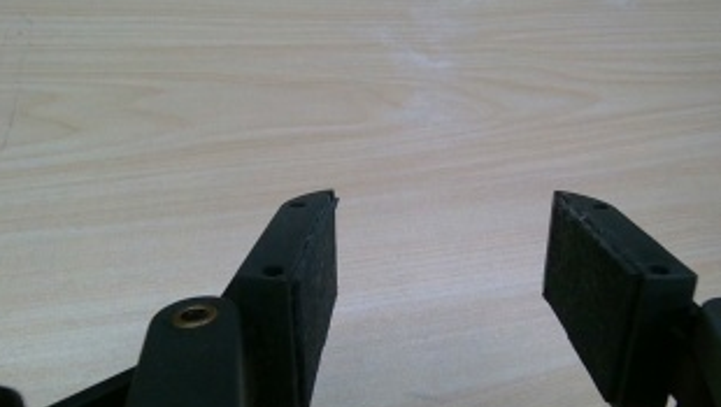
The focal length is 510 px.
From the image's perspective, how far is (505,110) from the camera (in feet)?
0.800

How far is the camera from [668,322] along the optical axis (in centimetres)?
7.4

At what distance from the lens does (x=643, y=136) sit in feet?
0.793

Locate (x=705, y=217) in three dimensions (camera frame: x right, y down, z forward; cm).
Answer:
(15.4, 0.6, 20.9)

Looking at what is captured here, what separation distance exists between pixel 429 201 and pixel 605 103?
0.408 feet

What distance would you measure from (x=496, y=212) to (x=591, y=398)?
79mm

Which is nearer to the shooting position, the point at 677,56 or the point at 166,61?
the point at 166,61

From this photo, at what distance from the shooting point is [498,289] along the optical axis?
0.585ft

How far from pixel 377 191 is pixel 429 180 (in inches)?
0.90

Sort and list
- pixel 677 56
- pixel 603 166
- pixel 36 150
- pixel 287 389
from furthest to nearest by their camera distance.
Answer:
pixel 677 56
pixel 603 166
pixel 36 150
pixel 287 389

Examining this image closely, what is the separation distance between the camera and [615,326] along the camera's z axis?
79 millimetres

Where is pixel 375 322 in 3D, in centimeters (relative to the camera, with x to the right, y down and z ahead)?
(0.5, 4.0, 16.7)

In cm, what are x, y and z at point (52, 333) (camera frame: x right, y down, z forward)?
(-9.2, 3.9, 15.8)

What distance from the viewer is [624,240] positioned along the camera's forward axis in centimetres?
8.4

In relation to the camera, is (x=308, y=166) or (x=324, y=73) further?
(x=324, y=73)

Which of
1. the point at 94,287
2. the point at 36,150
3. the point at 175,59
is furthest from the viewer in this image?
the point at 175,59

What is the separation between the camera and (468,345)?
0.163 meters

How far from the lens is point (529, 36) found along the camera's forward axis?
0.949ft

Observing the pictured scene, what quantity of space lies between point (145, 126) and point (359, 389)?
0.139 meters

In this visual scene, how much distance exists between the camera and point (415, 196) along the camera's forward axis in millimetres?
204

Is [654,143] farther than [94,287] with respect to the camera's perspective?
Yes

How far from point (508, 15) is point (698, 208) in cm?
15.8
